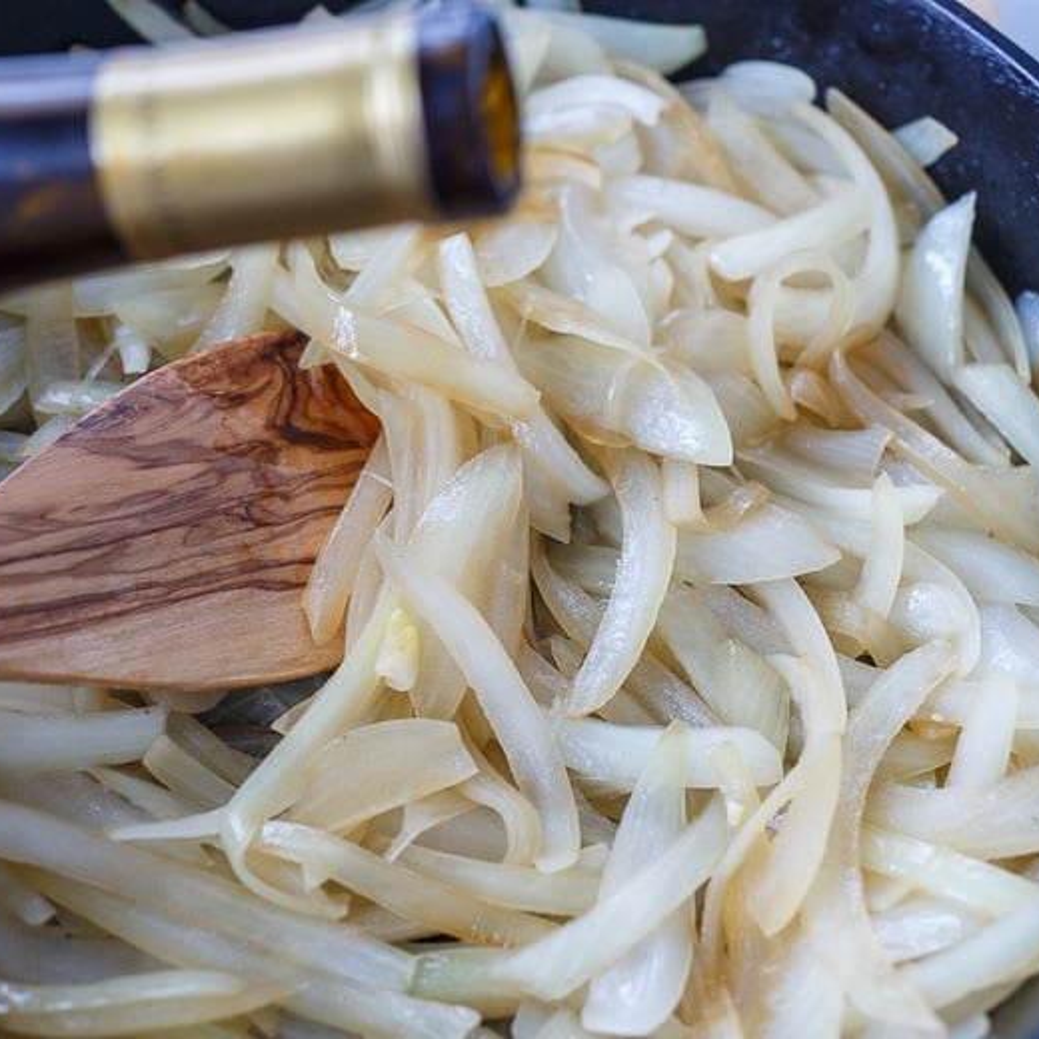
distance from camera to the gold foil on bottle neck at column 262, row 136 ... 32 cm.
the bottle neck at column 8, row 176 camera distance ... 34 cm.
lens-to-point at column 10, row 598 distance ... 45 cm.
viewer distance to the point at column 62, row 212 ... 33 cm.
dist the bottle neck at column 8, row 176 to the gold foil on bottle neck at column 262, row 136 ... 4 cm.
